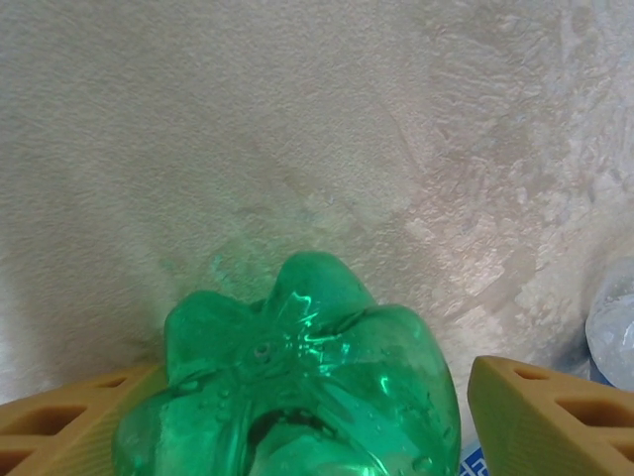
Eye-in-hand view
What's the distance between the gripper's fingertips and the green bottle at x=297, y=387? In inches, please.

approximately 1.1 inches

